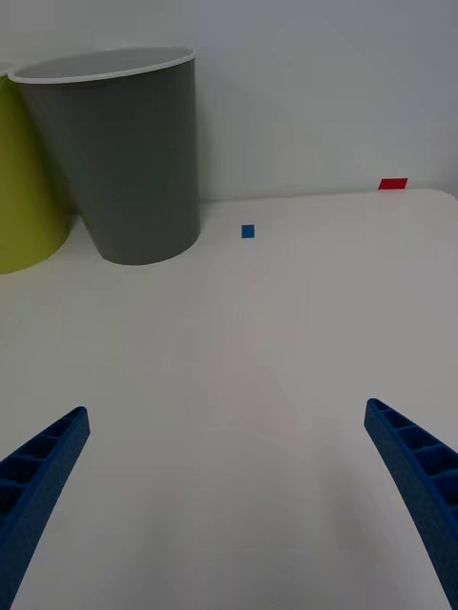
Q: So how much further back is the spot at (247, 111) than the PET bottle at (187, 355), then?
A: I'd need a view that shows the PET bottle, and this one doesn't.
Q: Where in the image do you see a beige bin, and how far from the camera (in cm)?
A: I can't see the beige bin here.
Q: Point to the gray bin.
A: (124, 157)
